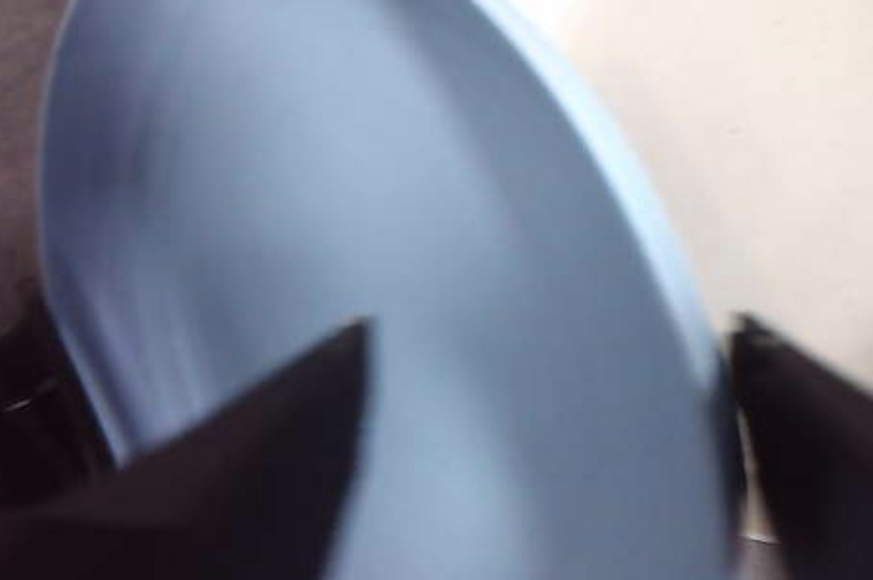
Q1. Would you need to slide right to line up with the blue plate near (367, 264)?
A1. no

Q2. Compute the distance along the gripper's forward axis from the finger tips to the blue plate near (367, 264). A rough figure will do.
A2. 5 cm

